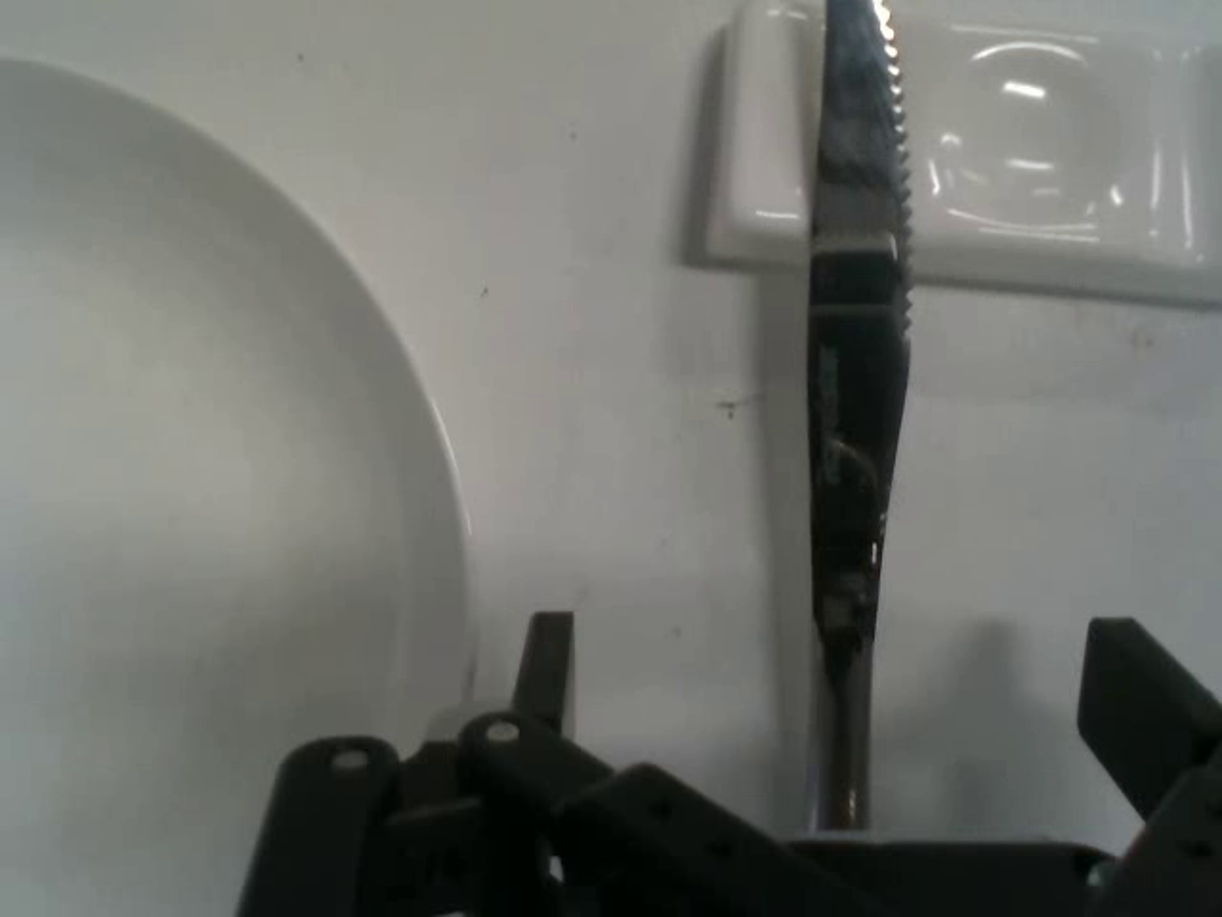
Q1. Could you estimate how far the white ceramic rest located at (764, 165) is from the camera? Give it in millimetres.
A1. Approximately 195 mm

